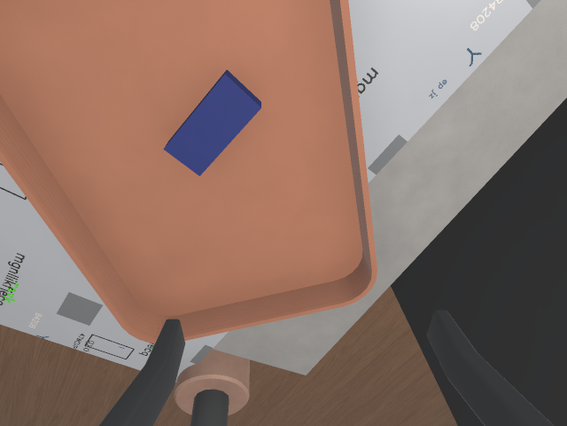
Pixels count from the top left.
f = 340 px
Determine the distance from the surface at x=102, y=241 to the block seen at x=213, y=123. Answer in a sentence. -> The estimated distance from the block seen at x=213, y=123 to the surface at x=102, y=241 is 15.6 cm.
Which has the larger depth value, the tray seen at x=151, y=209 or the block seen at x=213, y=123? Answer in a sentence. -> Looking at the tray seen at x=151, y=209 and the block seen at x=213, y=123, the one further back is the tray.
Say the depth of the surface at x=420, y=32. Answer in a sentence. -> The depth of the surface at x=420, y=32 is 23.4 cm.
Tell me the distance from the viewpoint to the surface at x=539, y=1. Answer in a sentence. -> The distance from the camera to the surface at x=539, y=1 is 23.1 cm.
